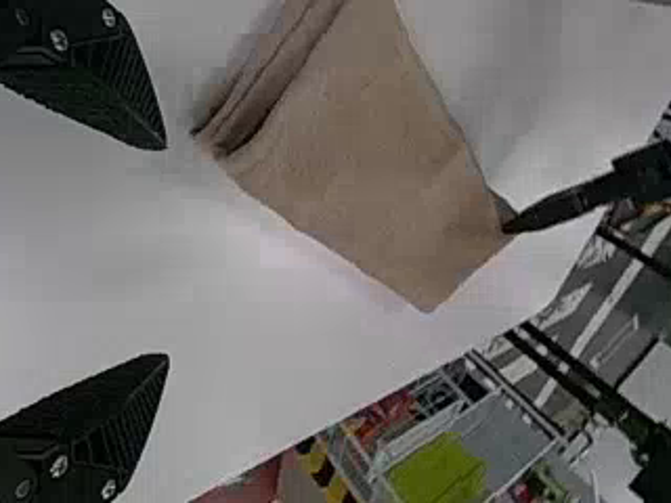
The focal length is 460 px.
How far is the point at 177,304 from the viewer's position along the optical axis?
0.377 meters

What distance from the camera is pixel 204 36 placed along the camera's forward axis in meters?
0.271

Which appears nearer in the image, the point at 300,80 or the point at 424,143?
the point at 300,80

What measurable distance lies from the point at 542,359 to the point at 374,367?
205.8 cm

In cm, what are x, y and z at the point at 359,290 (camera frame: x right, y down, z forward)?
(2.8, 4.4, 52.2)

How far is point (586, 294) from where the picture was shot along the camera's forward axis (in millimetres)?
4444

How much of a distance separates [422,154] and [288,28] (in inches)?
6.85

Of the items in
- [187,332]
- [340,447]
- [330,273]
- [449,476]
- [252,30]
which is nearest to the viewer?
[252,30]

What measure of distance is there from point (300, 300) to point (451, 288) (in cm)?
20.0

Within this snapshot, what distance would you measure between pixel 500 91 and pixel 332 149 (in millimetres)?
218

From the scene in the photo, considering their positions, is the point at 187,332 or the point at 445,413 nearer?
the point at 187,332

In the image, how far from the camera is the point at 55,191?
10.70 inches

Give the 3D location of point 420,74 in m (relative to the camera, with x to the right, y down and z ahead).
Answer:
(0.070, -0.146, 0.372)

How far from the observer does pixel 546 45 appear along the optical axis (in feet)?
1.520

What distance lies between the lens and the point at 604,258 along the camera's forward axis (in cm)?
412.7

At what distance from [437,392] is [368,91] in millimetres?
2454

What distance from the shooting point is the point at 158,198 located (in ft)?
1.031

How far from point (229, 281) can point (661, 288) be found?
830.4cm

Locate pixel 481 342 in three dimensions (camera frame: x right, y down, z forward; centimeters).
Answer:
(27.8, 17.4, 86.4)

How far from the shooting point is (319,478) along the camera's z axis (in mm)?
2229

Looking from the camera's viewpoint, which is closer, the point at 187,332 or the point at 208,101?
the point at 208,101

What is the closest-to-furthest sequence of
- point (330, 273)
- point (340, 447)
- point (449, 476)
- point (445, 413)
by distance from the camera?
point (330, 273), point (449, 476), point (340, 447), point (445, 413)

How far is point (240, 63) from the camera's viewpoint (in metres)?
0.293
